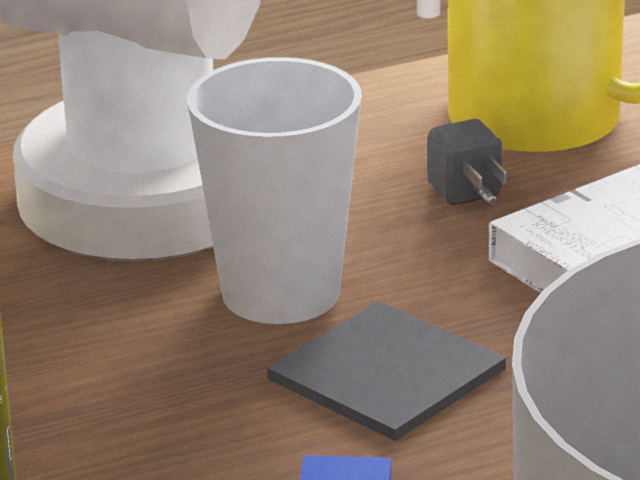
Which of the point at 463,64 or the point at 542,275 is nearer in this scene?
the point at 542,275

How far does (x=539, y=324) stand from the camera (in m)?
0.944

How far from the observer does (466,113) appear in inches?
51.12

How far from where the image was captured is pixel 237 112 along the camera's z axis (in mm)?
1160

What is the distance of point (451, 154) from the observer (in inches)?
48.27

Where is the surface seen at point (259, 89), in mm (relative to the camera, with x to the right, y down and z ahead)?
(-27, -67, 1161)

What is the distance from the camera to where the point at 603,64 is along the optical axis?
127.9 centimetres

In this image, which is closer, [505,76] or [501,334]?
[501,334]

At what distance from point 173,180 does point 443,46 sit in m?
1.881

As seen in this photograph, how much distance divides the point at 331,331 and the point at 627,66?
31.1cm

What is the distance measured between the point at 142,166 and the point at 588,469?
15.92 inches

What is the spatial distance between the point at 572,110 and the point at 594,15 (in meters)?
0.050

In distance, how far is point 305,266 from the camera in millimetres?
1137

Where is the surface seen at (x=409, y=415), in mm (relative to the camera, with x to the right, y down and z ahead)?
(37, 73, 1077)

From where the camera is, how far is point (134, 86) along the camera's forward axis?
1.182 metres

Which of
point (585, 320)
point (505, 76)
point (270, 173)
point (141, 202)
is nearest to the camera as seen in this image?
point (585, 320)

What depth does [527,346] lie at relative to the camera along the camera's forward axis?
93.1 centimetres
